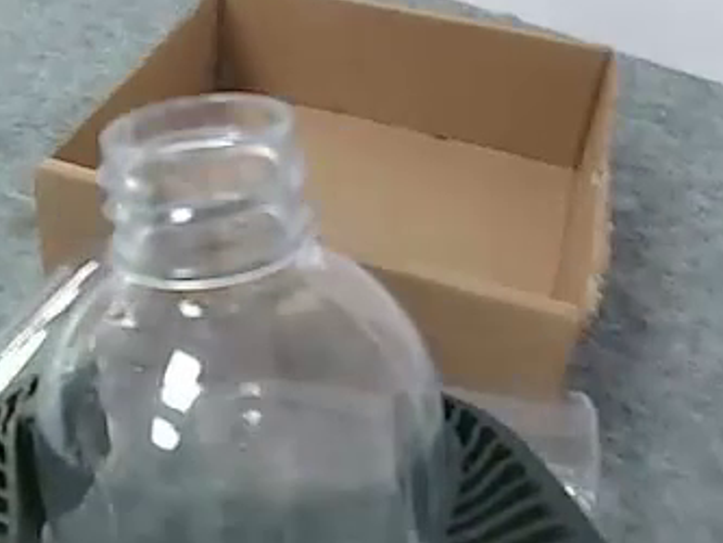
What's the depth to the box @ (x=387, y=190)? Reply in plain English. The depth is 0.395 m.
Range to the surface at (x=315, y=463)? Reply in plain English. Its depth is about 0.106 m.
Kindly provide the distance between the box @ (x=387, y=190) and the surface at (x=5, y=470). Reply in plain English. I get 0.299 m.
Depth reading at the surface at (x=537, y=533)? Reply in plain English. I'd say 0.099 m.
Range to the surface at (x=539, y=18)? Reply in plain English. About 0.540 m from the camera.
Could you tell me how far apart the surface at (x=315, y=463) and the surface at (x=368, y=535) really are? Reply in plain English. They're about 0.011 m apart.
